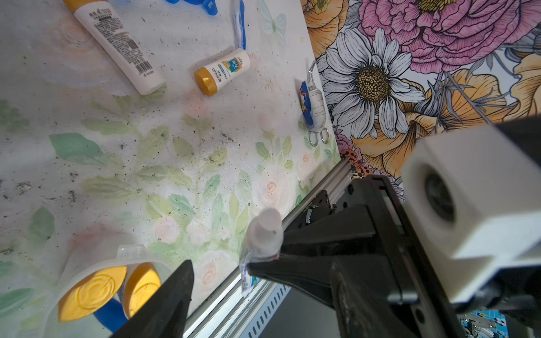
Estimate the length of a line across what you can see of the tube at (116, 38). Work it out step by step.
Real size ~ 3.4 cm
Edge pixels: (104, 49), (126, 31)
Apparent size = sqrt((126 - 104)**2 + (49 - 31)**2) = 28 px
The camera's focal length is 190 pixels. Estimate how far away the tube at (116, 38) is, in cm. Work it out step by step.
Depth = focal length * real size / apparent size = 190 * 3.4 / 28 = 23.1 cm
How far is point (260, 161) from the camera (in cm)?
40.8
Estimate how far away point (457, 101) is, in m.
0.472
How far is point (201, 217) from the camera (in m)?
0.309
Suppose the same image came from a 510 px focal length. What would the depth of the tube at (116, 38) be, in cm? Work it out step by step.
Depth = focal length * real size / apparent size = 510 * 3.4 / 28 = 61.9 cm
